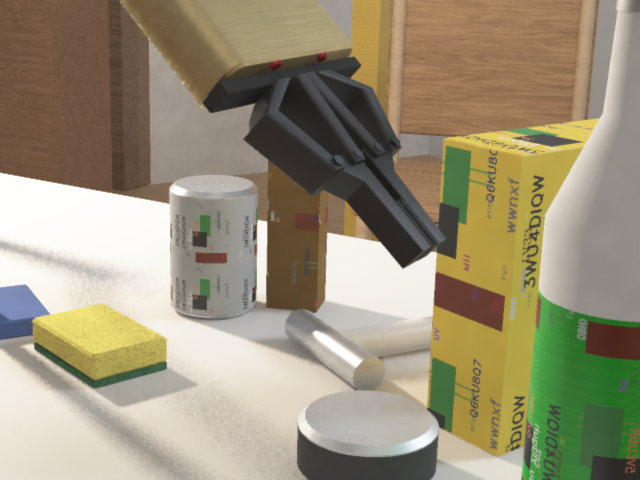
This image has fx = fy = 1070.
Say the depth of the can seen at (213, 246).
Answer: It's about 874mm away.
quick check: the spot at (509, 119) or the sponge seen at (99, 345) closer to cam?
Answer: The sponge seen at (99, 345) is closer.
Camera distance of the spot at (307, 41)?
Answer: Roughly 443mm.
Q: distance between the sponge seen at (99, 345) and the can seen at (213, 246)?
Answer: I'd say 147mm.
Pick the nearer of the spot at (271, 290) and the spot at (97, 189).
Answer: The spot at (271, 290) is closer to the camera.
